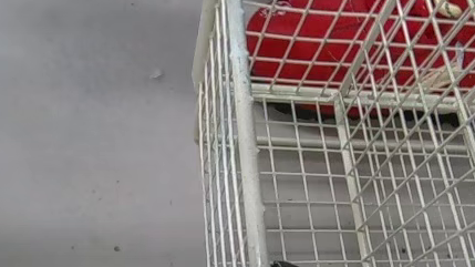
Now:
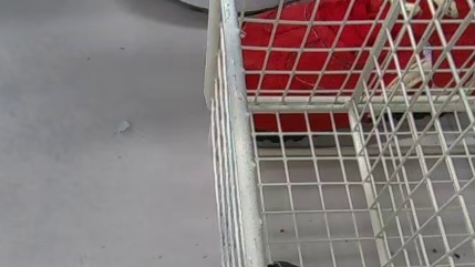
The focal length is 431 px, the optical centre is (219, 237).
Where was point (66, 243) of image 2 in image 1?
[82, 171]
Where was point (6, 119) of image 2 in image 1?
[42, 44]
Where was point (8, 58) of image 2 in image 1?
out of view
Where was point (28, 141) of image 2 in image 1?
[60, 69]
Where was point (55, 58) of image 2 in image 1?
out of view
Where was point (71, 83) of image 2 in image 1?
[111, 23]
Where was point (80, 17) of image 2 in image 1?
out of view
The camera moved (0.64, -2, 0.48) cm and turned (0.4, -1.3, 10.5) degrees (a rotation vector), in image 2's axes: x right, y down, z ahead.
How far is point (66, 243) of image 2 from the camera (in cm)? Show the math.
Match in image 1: (82, 171)
Lens distortion: small
Without the rotation = (82, 171) rotated by (-0.4, 1.3, -10.5) degrees = (83, 199)
Parallax in y = 199 − 243 = -44 px
Pixels from centre = 199 − 237 = -38 px
Depth = (focal length × move down − pixels from centre × move ahead) ÷ parallax = (431 × (-2) − (-38) × 0.48) ÷ (-44) = (-862 − (-18.24)) ÷ (-44) = -843.76 ÷ (-44) = 19.2 cm
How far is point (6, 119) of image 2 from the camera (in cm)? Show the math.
Match in image 1: (42, 44)
Lens distortion: small
Without the rotation = (42, 44) rotated by (-0.4, 1.3, -10.5) degrees = (22, 84)
Parallax in y = 84 − 119 = -35 px
Pixels from centre = 84 − 237 = -153 px
Depth = (focal length × move down − pixels from centre × move ahead) ÷ parallax = (431 × (-2) − (-153) × 0.48) ÷ (-35) = (-862 − (-73.44)) ÷ (-35) = -788.56 ÷ (-35) = 22.5 cm
